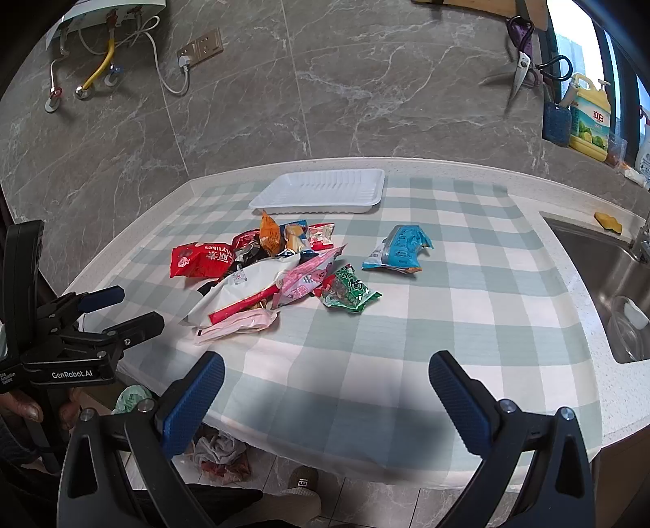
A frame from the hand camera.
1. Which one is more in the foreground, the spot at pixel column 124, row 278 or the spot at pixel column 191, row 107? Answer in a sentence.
The spot at pixel column 124, row 278 is closer.
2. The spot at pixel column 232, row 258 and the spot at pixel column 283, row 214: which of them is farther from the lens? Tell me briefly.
Probably the spot at pixel column 283, row 214.
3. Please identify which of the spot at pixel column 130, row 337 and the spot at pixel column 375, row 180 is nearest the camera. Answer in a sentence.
The spot at pixel column 130, row 337 is closer.
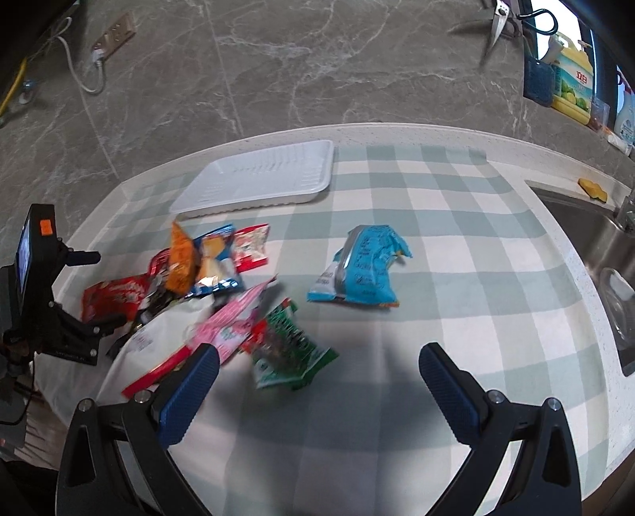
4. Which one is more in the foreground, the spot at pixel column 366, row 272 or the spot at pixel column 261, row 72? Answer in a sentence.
The spot at pixel column 366, row 272 is closer.
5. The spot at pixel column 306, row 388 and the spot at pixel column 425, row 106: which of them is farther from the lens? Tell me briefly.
Probably the spot at pixel column 425, row 106.
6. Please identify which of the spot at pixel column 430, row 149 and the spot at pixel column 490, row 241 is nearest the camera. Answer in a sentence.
The spot at pixel column 490, row 241 is closer.
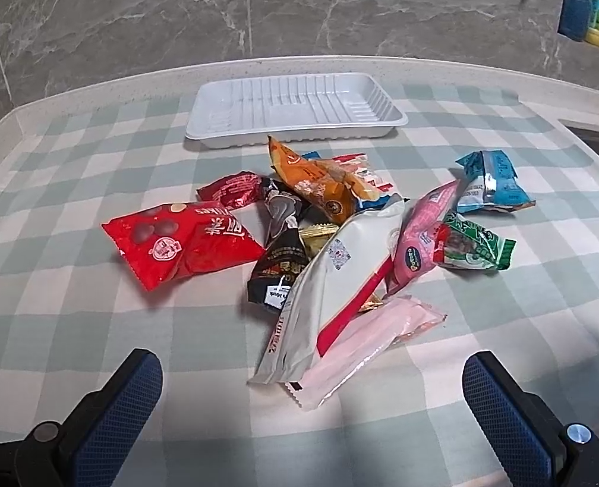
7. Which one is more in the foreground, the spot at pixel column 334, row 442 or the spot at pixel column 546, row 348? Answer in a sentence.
The spot at pixel column 334, row 442 is closer.
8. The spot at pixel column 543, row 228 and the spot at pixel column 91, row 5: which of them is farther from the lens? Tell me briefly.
Probably the spot at pixel column 91, row 5.
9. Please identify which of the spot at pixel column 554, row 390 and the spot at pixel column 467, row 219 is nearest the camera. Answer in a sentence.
The spot at pixel column 554, row 390 is closer.
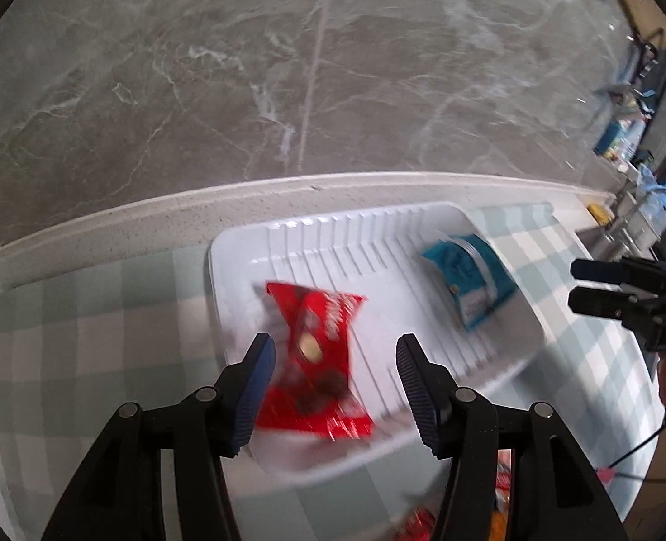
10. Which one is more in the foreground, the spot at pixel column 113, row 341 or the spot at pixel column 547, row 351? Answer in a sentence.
The spot at pixel column 113, row 341 is closer.
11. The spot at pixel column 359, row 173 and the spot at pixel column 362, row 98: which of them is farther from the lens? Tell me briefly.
Probably the spot at pixel column 359, row 173.
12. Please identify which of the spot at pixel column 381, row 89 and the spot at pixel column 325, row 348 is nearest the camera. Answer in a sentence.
The spot at pixel column 325, row 348 is closer.
